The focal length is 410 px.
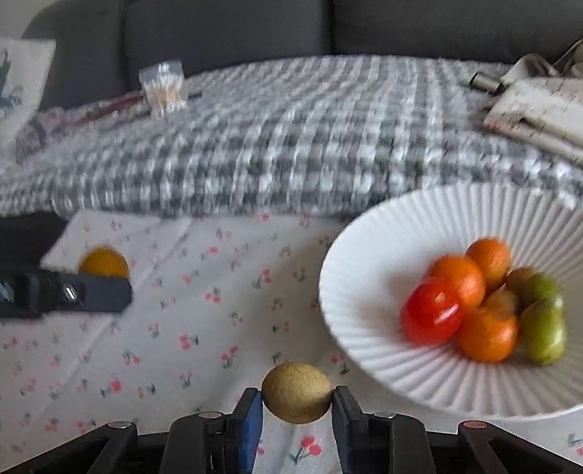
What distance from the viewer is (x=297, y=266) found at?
1.103 feet

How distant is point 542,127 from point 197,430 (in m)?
0.39

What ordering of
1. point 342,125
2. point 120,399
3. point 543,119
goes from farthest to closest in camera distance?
point 342,125 → point 543,119 → point 120,399

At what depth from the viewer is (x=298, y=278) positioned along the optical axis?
1.064 ft

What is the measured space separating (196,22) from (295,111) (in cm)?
63.6

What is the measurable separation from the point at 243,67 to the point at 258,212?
0.57 meters

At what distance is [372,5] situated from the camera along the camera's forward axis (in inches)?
29.40

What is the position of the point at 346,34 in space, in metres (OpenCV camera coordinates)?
(0.113, -0.432, 0.805)

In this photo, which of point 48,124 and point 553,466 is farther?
point 48,124

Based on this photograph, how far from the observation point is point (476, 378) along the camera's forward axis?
19.7 centimetres

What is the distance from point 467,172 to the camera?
34.4cm

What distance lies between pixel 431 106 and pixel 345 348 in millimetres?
341

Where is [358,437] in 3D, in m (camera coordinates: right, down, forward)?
(0.016, 0.047, 0.090)

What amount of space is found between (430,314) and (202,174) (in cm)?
30.6

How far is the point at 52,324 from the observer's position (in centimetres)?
34.4

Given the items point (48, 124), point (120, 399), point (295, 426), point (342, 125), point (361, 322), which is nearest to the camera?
point (295, 426)

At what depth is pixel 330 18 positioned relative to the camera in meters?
0.83

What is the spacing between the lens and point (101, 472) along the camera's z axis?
61 mm

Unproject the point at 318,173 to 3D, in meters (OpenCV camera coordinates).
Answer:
(0.025, -0.060, 0.391)

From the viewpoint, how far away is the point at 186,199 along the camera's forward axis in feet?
1.45

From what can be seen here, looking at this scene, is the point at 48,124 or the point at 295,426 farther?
the point at 48,124

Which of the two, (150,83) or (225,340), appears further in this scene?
(150,83)

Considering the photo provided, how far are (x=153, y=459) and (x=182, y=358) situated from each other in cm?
20.9
